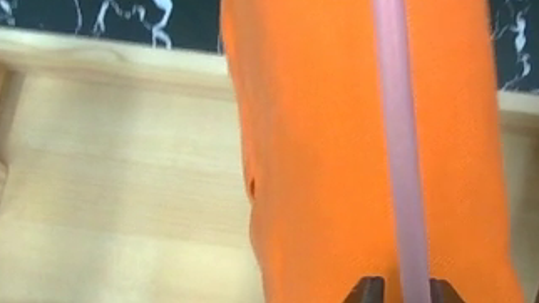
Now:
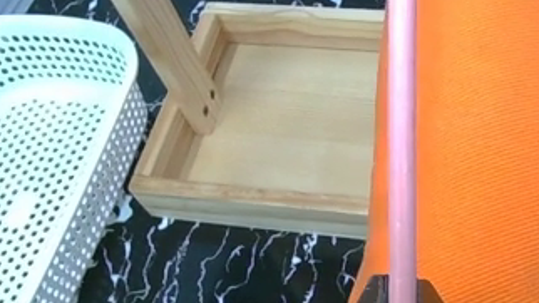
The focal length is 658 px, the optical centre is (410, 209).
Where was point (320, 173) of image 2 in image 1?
[149, 286]
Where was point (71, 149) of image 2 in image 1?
out of view
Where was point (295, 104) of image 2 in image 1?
[111, 178]
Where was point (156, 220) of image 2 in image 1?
out of view
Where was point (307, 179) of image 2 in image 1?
[132, 296]
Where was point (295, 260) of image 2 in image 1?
out of view
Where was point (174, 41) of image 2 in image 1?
out of view
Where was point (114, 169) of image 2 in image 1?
out of view
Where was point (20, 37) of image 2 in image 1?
out of view
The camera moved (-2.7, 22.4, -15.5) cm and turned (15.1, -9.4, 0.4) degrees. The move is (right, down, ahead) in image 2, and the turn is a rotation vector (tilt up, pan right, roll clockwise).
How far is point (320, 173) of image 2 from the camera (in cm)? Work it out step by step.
Same point in image 1: (149, 286)
Lens distortion: small
With the camera's turn undone = (149, 286) rotated by (-15.1, 9.4, -0.4) degrees = (256, 465)
Parallax in y = 465 − 173 = 292 px
Pixels from centre = 465 − 209 = 256 px
Depth = (focal length × move down − pixels from centre × move ahead) / parallax = (658 × 22.4 − 256 × (-15.5)) / 292 = (14739.2 − (-3968)) / 292 = 18707.2 / 292 = 64.1 cm
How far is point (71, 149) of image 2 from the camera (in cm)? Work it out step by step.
Same point in image 1: out of view, so can't triangulate
Depth ≈ 68.0 cm
